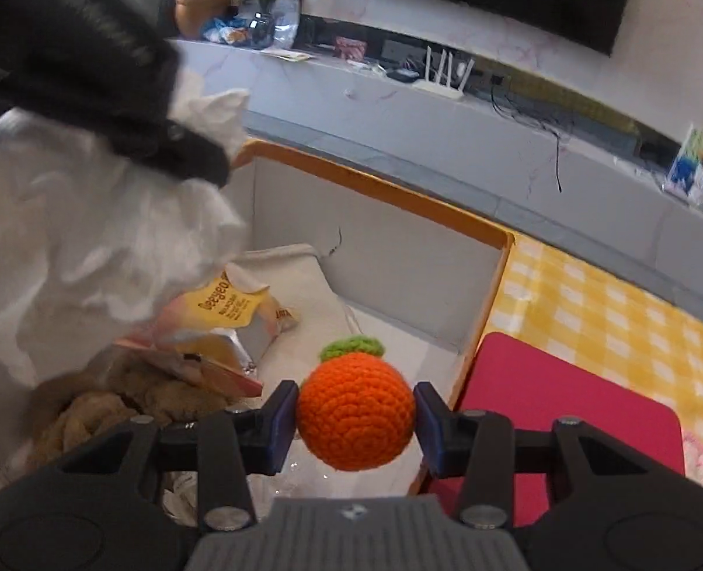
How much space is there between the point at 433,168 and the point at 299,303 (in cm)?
140.5

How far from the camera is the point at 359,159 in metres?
1.528

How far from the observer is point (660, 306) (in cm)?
43.3

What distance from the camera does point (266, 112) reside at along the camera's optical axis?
6.003 ft

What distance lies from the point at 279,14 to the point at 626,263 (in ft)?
5.938

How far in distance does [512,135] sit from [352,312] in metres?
1.332

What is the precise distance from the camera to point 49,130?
0.088 meters

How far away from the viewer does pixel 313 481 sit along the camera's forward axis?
0.220 m

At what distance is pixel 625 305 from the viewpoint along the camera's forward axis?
16.49 inches

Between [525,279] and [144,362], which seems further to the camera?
[525,279]

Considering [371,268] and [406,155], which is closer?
[371,268]

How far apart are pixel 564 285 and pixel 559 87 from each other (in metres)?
1.401

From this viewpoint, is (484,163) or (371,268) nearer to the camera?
(371,268)

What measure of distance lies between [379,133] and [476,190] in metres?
0.436

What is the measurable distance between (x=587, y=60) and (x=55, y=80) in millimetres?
1776

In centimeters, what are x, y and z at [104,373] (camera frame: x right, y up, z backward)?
(-12.9, -4.5, -20.0)

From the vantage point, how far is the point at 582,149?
1.356m

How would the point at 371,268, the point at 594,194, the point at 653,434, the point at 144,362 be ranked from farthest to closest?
the point at 594,194 > the point at 371,268 > the point at 144,362 > the point at 653,434

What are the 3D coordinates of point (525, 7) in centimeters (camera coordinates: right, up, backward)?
(62.6, 100.9, -126.6)

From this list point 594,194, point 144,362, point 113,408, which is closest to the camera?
point 113,408

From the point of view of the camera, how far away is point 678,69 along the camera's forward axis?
1.156 metres

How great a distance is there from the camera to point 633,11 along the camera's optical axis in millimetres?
1133

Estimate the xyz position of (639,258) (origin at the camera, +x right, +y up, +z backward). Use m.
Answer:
(1.065, 0.103, -1.378)
